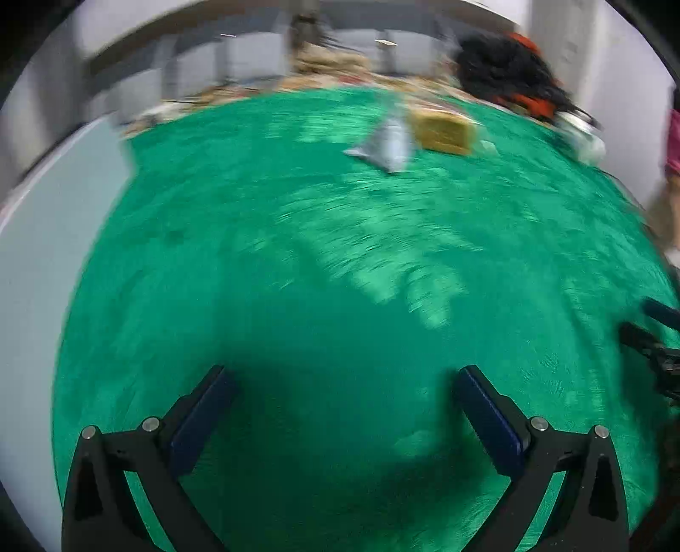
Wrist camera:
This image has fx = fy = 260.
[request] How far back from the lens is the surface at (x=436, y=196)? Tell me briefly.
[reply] Relative to the camera, the surface at (x=436, y=196) sits at a depth of 19cm.
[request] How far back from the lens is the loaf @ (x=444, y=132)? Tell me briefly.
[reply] Relative to the camera, the loaf @ (x=444, y=132) sits at a depth of 22cm.
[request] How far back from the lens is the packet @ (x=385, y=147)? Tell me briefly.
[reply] Relative to the camera, the packet @ (x=385, y=147) sits at a depth of 20cm.
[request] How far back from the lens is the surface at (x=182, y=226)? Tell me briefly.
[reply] Relative to the camera, the surface at (x=182, y=226) sits at a depth of 17cm.
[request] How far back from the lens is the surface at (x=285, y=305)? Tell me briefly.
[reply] Relative to the camera, the surface at (x=285, y=305) sits at a depth of 13cm.
